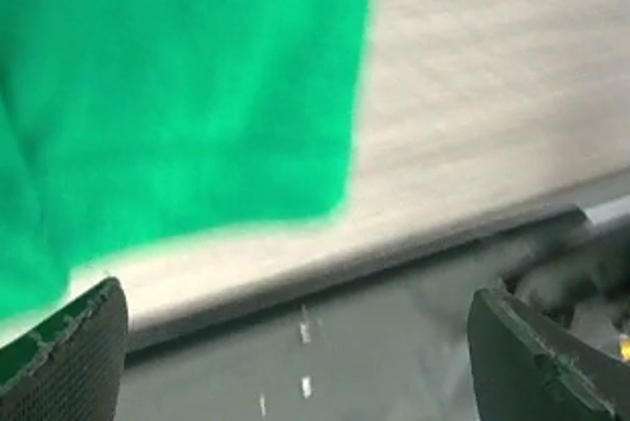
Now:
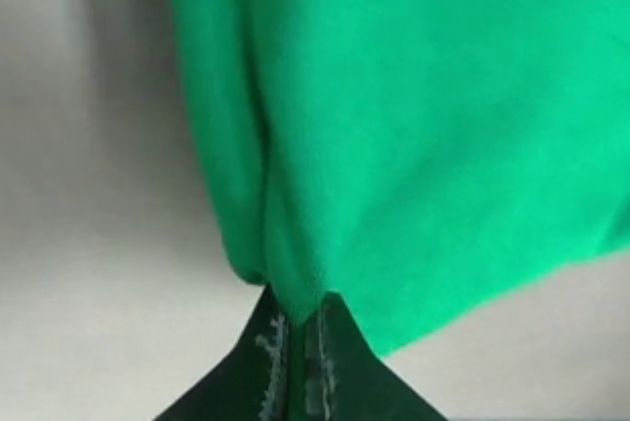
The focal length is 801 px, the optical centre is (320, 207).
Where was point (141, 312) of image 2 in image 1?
out of view
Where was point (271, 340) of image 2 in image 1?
on the gripper
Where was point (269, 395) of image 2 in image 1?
on the gripper
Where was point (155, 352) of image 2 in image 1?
out of view
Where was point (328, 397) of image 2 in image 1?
on the gripper
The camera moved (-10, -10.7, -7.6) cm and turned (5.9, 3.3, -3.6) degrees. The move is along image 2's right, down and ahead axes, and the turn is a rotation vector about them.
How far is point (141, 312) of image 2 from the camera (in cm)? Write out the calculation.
In image 1: out of view, so can't triangulate
Depth ≈ 17.2 cm
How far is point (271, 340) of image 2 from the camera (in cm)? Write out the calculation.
In image 1: it moves with the camera, so can't triangulate
Depth ≈ 11.5 cm
